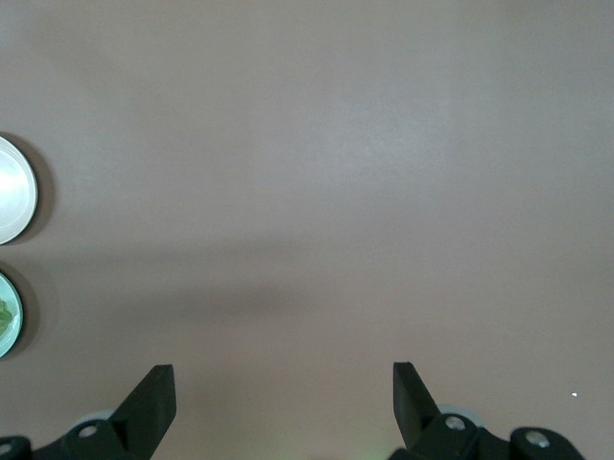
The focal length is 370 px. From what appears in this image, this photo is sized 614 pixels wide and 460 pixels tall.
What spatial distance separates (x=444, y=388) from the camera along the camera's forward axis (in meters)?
0.672

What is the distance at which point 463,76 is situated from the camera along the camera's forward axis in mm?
604

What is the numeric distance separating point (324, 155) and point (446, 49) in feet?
0.857

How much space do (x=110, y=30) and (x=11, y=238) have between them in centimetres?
38.6

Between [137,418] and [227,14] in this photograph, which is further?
[227,14]

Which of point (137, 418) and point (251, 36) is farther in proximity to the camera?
point (251, 36)

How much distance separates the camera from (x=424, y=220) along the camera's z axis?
636 millimetres

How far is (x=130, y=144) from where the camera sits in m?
0.626

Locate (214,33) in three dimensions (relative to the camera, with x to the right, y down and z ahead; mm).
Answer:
(-155, -324, 601)

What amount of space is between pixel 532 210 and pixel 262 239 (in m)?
0.466

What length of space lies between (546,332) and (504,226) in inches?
8.24

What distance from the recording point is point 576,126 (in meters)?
0.611

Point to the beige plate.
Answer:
[14, 203]

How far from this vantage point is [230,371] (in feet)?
2.209

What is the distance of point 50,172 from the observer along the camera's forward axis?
2.076 feet

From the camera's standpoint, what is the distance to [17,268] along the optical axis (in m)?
0.655

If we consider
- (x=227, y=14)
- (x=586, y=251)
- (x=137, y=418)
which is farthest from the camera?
(x=586, y=251)

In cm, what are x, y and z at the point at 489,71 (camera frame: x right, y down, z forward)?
(29.5, -26.2, 60.2)
